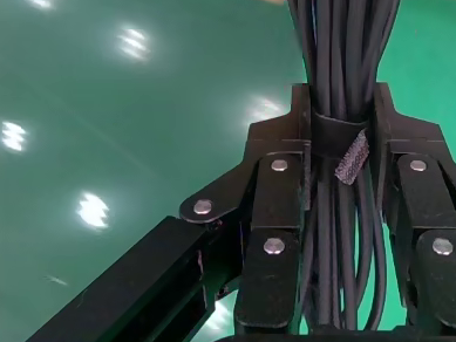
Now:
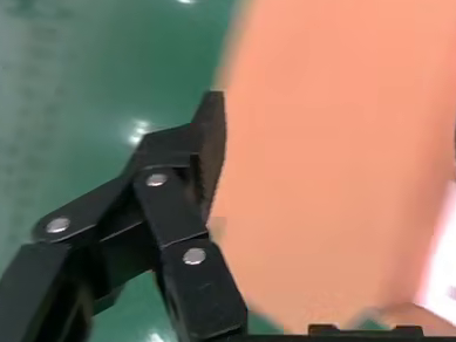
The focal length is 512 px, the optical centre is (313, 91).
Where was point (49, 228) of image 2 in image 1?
on the gripper
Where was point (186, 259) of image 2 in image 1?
on the gripper
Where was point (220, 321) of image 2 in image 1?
on the gripper
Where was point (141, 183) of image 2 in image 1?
on the gripper
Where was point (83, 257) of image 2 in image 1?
on the gripper
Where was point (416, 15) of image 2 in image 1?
out of view
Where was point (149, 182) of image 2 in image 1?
on the gripper
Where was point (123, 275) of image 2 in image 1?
on the gripper
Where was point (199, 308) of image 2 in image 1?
on the gripper
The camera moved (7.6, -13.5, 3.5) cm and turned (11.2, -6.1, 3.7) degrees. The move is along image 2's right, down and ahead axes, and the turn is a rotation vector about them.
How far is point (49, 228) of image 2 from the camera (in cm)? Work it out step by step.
Match in image 1: it moves with the camera, so can't triangulate
Depth by eye: about 10.1 cm
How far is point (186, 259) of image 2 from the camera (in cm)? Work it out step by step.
Match in image 1: it moves with the camera, so can't triangulate
Depth by eye: about 9.0 cm
